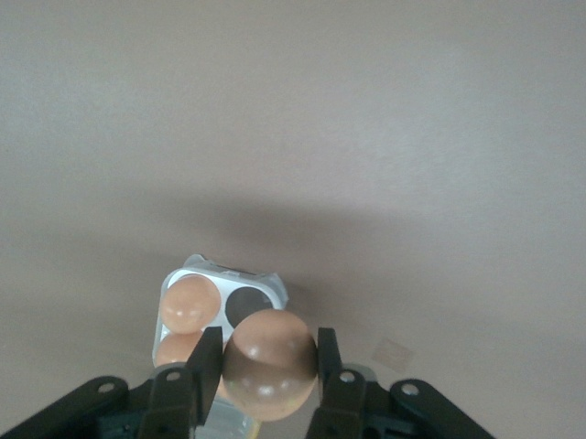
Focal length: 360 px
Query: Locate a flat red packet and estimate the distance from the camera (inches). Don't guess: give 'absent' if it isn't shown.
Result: absent
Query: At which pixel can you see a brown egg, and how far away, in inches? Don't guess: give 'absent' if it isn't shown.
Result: x=271, y=364, 5.6 inches
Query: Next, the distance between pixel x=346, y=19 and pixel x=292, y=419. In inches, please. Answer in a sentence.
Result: The distance from pixel x=346, y=19 to pixel x=292, y=419 is 13.7 inches.
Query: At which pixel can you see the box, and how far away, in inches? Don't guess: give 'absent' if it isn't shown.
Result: x=220, y=272, 11.6 inches
